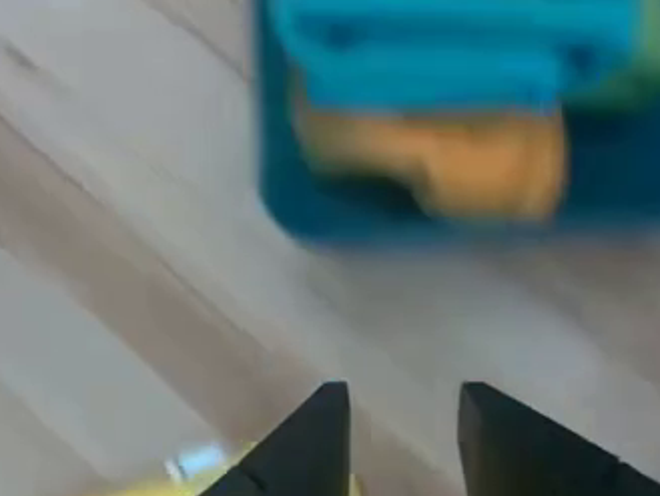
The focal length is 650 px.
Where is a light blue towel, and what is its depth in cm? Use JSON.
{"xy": [400, 45], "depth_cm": 19.2}
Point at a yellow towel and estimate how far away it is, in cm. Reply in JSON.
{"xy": [480, 161], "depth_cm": 20.6}
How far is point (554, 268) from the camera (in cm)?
25.0
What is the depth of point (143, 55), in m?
0.271
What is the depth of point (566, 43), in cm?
18.8
